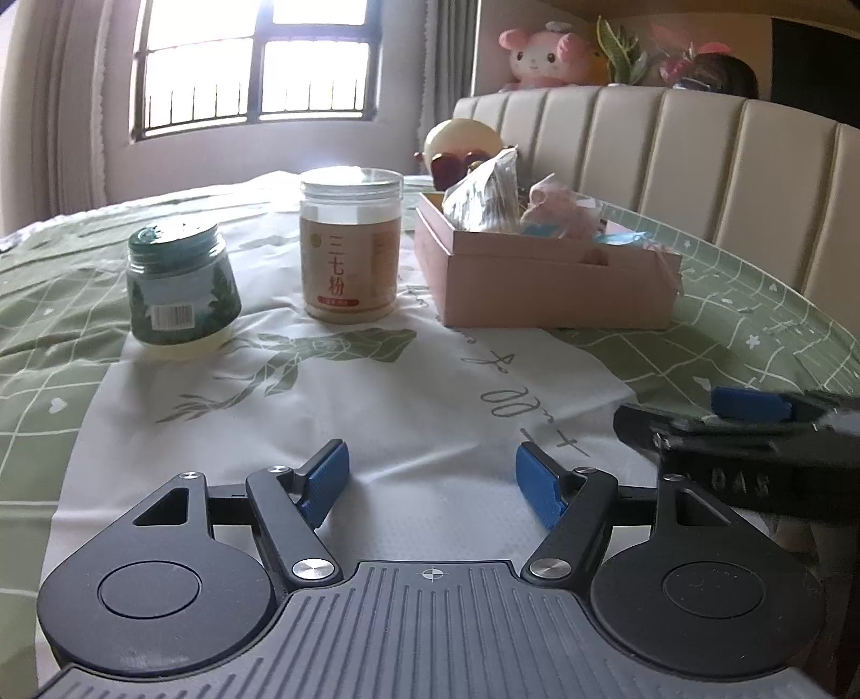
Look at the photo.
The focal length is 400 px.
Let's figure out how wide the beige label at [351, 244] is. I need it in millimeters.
67 millimeters
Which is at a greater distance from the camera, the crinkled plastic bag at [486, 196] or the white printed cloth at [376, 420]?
the crinkled plastic bag
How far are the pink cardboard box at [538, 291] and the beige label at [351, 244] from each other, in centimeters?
12.9 centimeters
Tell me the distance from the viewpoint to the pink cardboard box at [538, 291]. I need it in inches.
10.6 inches
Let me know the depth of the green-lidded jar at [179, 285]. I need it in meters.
0.202 meters
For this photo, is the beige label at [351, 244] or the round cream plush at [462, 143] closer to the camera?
the beige label
